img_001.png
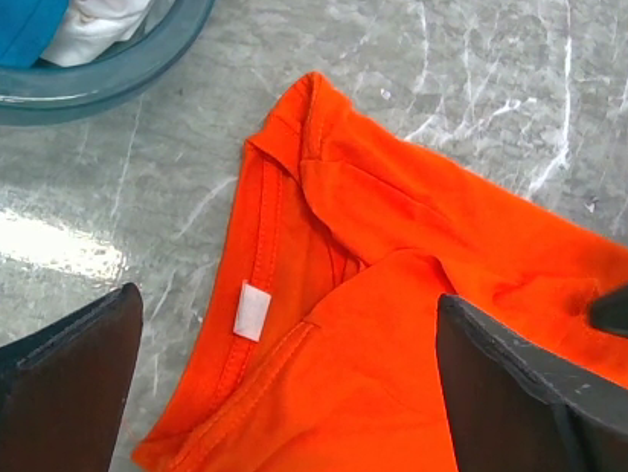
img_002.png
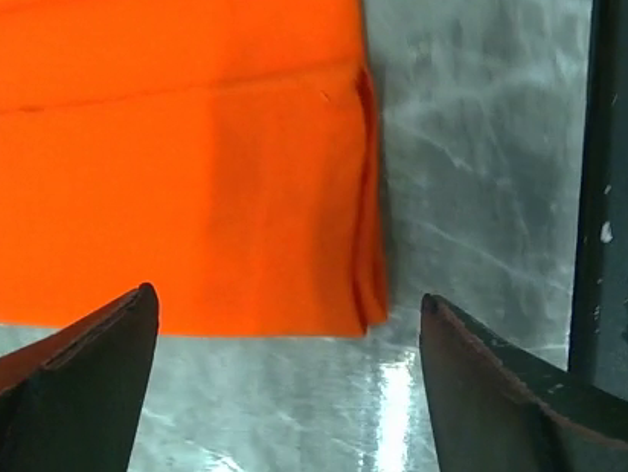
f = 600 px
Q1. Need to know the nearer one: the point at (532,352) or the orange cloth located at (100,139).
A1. point at (532,352)

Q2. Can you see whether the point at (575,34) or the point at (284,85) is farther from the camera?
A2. point at (284,85)

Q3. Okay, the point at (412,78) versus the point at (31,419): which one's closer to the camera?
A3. point at (31,419)

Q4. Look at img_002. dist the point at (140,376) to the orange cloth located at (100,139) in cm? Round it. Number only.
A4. 15

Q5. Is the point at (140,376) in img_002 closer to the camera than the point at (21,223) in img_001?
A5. yes

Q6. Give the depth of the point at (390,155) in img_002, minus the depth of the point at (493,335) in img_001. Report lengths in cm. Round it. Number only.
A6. 10

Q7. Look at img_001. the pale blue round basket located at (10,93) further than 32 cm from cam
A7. no

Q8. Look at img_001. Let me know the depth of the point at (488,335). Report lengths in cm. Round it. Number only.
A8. 11

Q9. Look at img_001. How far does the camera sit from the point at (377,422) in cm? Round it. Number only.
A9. 33

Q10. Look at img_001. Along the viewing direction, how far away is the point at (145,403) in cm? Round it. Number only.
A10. 29

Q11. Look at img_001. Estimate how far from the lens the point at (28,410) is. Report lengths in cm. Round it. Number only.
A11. 9

